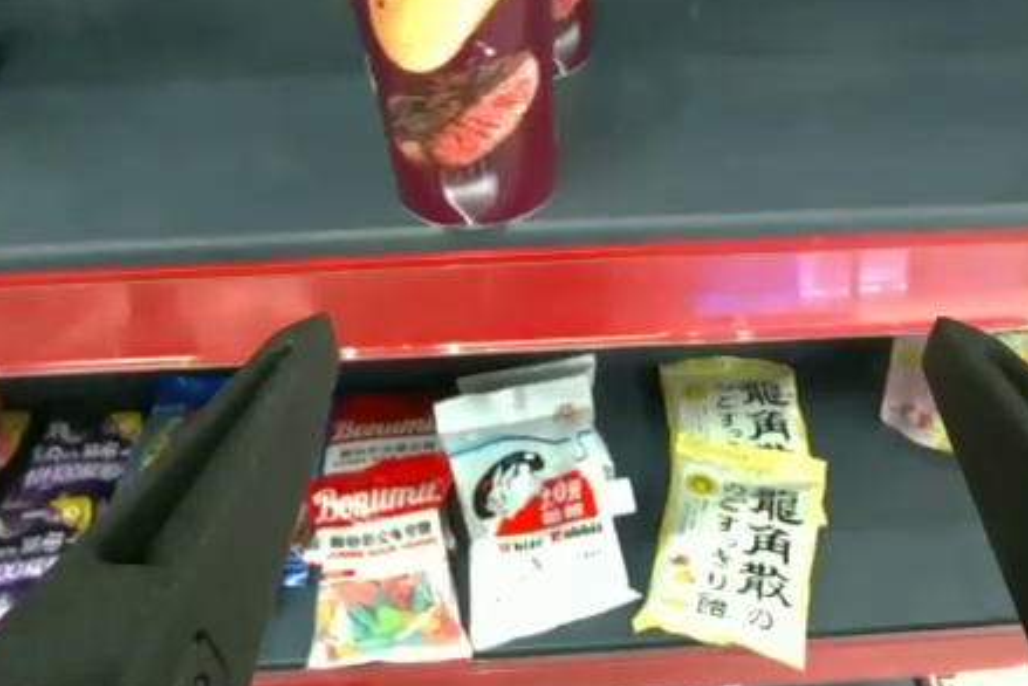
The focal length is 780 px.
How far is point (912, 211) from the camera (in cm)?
30.2
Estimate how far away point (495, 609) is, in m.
0.63
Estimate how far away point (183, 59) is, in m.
0.41
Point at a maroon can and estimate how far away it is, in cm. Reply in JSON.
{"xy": [448, 1], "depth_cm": 23.2}
